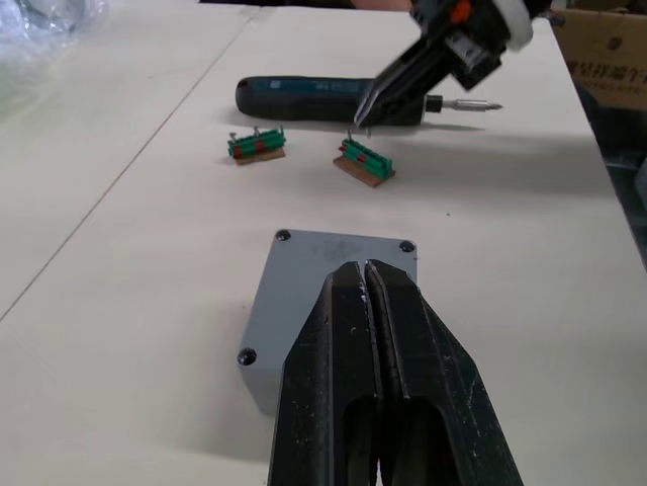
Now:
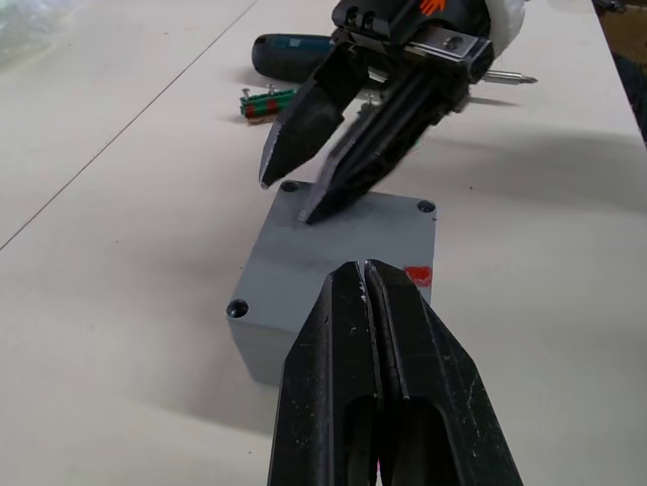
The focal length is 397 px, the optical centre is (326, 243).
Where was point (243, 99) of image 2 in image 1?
[230, 142]
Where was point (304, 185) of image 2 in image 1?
[296, 233]
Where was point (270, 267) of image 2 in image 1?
[273, 315]
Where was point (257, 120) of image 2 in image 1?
[246, 161]
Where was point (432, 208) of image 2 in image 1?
[413, 247]
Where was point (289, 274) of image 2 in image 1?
[290, 320]
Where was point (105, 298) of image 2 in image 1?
[117, 346]
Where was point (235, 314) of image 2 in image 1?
[244, 362]
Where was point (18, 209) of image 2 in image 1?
[24, 264]
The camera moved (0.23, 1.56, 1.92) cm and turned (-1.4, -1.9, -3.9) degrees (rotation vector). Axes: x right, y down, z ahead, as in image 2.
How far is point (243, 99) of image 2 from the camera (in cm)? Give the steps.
Same point in image 1: (230, 142)
Lens distortion: small
With the camera's turn undone = (230, 142) rotated by (1.4, 1.9, 3.9) degrees = (251, 127)
Disparity in y = 127 - 99 = 28 px
Pixels from centre = 127 - 243 = -116 px
Depth = (focal length * move down - pixels from centre * move ahead) / disparity = (397 * 1.56 - (-116) * 1.92) / 28 = (619.32 - (-222.72)) / 28 = 842.04 / 28 = 30.1 cm
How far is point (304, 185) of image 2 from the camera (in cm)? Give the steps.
Same point in image 1: (296, 233)
Lens distortion: small
With the camera's turn undone = (296, 233) rotated by (1.4, 1.9, 3.9) degrees = (310, 222)
Disparity in y = 222 - 185 = 37 px
Pixels from centre = 222 - 243 = -21 px
Depth = (focal length * move down - pixels from centre * move ahead) / disparity = (397 * 1.56 - (-21) * 1.92) / 37 = (619.32 - (-40.32)) / 37 = 659.64 / 37 = 17.8 cm
